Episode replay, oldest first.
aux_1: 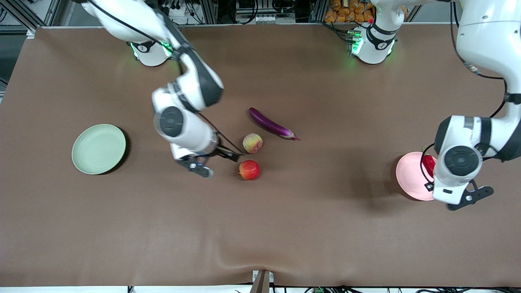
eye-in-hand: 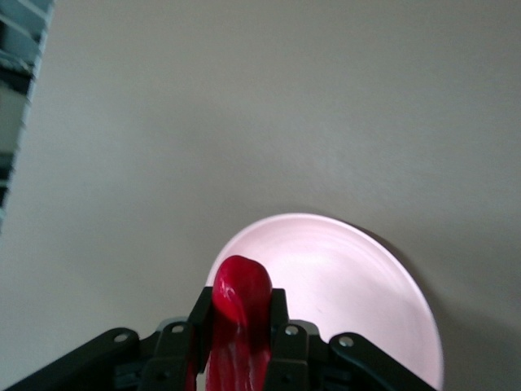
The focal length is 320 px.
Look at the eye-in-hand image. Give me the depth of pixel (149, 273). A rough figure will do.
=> About 370 mm
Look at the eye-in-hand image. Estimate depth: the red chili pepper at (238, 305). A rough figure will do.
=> About 131 mm
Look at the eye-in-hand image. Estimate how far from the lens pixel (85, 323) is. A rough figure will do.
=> About 424 mm
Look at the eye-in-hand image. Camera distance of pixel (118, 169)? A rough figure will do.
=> About 399 mm
